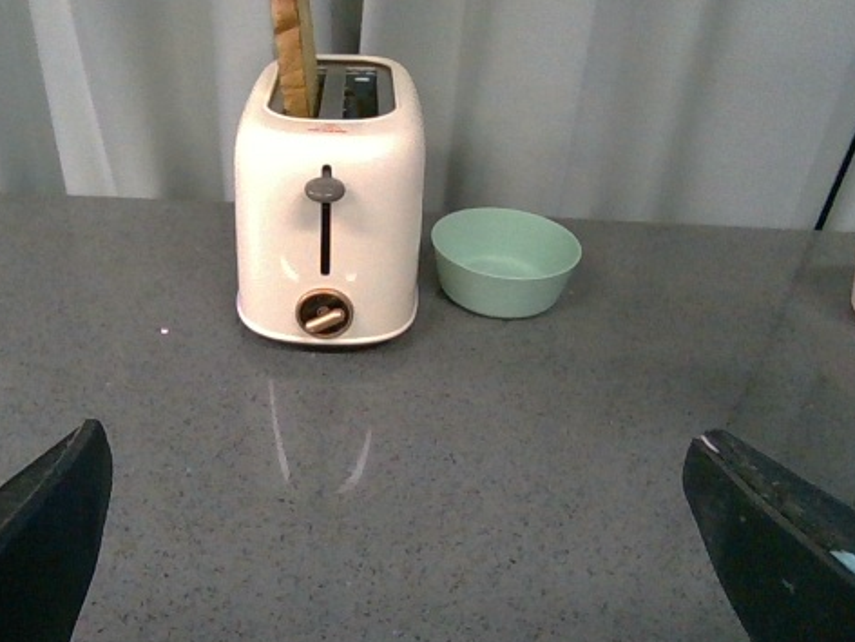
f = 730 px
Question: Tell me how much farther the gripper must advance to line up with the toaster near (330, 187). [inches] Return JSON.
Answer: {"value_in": 13.2}

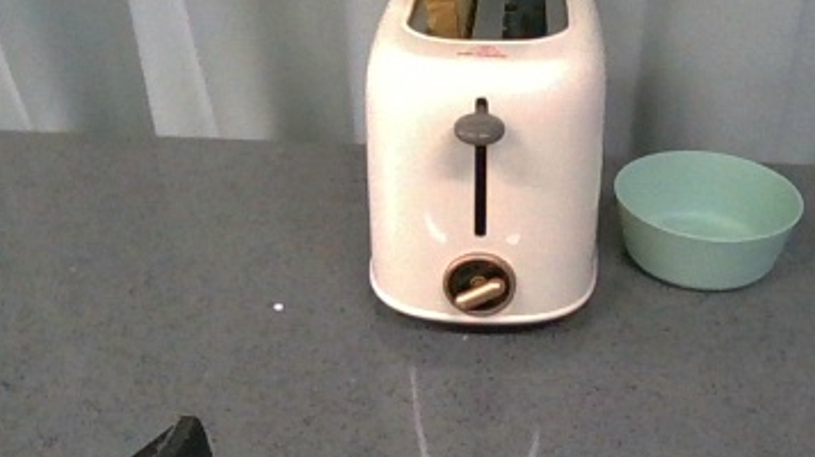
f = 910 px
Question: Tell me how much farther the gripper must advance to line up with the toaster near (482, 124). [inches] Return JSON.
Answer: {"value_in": 13.1}

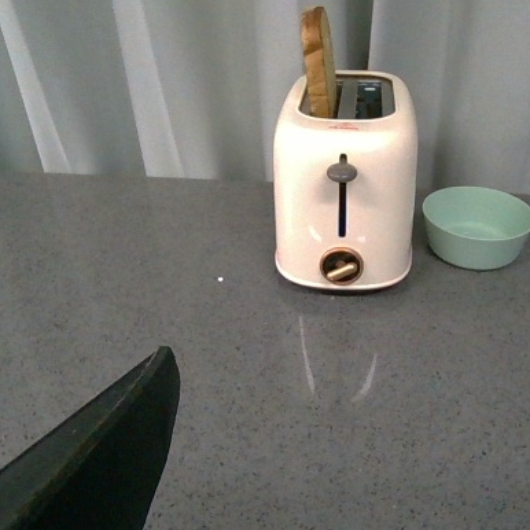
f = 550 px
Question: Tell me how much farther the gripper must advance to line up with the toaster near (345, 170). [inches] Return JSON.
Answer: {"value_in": 13.3}

